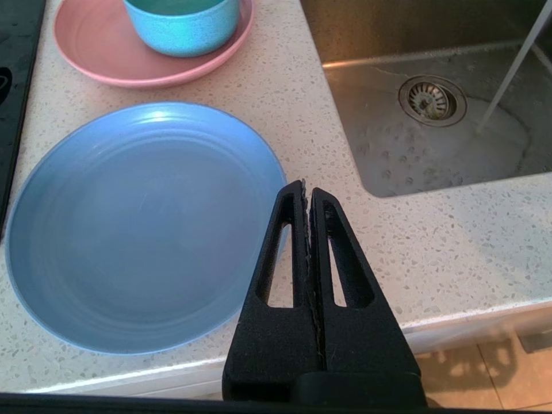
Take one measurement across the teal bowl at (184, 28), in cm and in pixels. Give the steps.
Real span ~ 9.4 cm
Endpoints: (135, 28), (234, 28)
Span in pixels = 234 - 135 = 99 px
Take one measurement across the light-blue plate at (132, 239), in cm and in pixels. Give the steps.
Real span ~ 20.4 cm
Endpoints: (93, 350), (182, 102)
Span in pixels = sqrt((182 - 93)**2 + (350 - 102)**2) = 263 px
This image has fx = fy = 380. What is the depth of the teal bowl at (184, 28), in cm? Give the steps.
Distance = focal length * real span / span in pixels = 380 * 9.4 / 99 = 36.1 cm
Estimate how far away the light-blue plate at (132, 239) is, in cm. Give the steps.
Distance = focal length * real span / span in pixels = 380 * 20.4 / 263 = 29.5 cm
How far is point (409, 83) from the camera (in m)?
0.684
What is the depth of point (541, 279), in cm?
27.4
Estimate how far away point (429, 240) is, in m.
0.291
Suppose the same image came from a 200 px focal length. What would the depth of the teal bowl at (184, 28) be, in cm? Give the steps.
Distance = focal length * real span / span in pixels = 200 * 9.4 / 99 = 19.0 cm
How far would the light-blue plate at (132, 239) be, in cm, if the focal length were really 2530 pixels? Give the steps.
Distance = focal length * real span / span in pixels = 2530 * 20.4 / 263 = 196.2 cm
